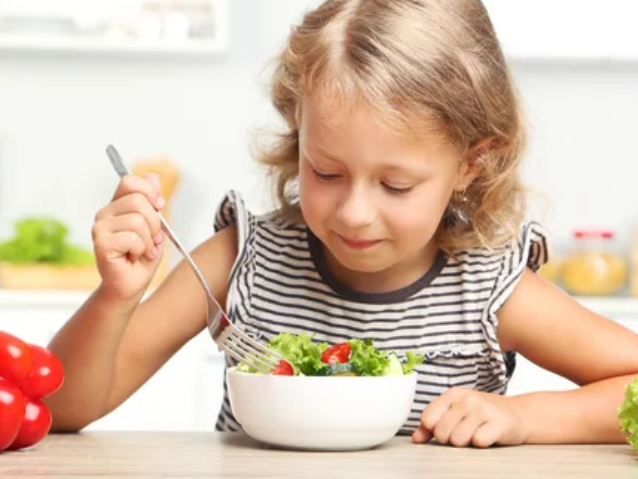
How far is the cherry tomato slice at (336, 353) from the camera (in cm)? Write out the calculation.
Opposite edges: (321, 353), (351, 353)
Physical span ~ 2.6 cm
Apparent span = 351 - 321 = 30 px
Focal length ~ 1270 px
Depth = focal length * physical span / apparent span = 1270 * 2.6 / 30 = 110.1 cm
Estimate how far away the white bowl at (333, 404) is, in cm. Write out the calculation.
Opposite edges: (229, 407), (410, 413)
Physical span ~ 15.5 cm
Apparent span = sqrt((410 - 229)**2 + (413 - 407)**2) = 181 px
Depth = focal length * physical span / apparent span = 1270 * 15.5 / 181 = 108.8 cm
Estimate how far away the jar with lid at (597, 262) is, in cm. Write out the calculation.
Opposite edges: (560, 266), (627, 266)
Physical span ~ 18.3 cm
Apparent span = 627 - 560 = 67 px
Depth = focal length * physical span / apparent span = 1270 * 18.3 / 67 = 346.9 cm
